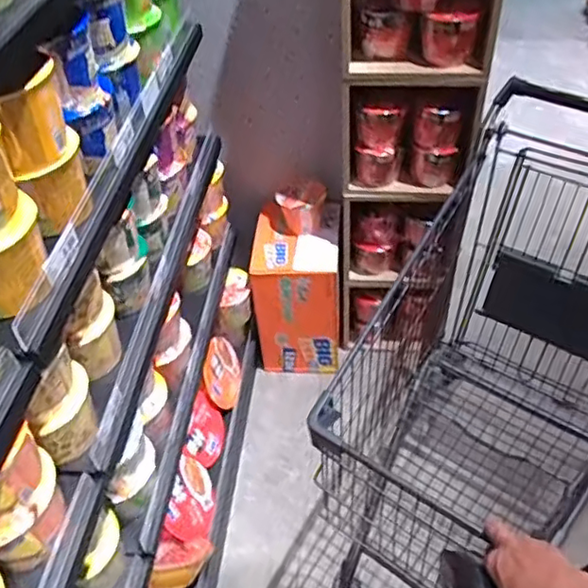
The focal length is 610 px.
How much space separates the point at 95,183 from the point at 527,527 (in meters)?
0.90

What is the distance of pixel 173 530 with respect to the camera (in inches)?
50.50

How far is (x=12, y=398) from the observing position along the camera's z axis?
0.66 meters

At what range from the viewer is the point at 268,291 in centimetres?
159.8

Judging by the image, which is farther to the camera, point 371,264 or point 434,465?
point 371,264

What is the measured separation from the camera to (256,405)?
1.83 m

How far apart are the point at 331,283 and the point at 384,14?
62.2 centimetres

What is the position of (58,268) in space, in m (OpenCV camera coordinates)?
(-0.292, -0.032, 0.757)

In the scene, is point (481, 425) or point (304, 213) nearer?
point (481, 425)

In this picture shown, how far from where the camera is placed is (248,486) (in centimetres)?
153.7

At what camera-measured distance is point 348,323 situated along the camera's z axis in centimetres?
174.1

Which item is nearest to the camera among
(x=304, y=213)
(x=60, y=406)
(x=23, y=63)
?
(x=23, y=63)

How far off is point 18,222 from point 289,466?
1.11 m

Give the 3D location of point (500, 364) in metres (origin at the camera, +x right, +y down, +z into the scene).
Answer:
(0.433, 0.148, 1.283)

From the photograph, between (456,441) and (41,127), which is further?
(456,441)

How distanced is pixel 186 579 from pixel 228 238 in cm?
80.5

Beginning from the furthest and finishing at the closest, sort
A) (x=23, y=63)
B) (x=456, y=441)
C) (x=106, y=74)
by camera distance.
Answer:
1. (x=456, y=441)
2. (x=106, y=74)
3. (x=23, y=63)

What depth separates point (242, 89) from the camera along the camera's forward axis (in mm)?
1485

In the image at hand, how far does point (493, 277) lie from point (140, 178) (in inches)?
27.73

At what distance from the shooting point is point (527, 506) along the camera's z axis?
107.8cm

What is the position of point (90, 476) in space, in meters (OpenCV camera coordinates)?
(-0.289, 0.260, 0.869)

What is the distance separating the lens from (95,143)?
0.88 meters

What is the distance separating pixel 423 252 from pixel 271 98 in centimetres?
54.5
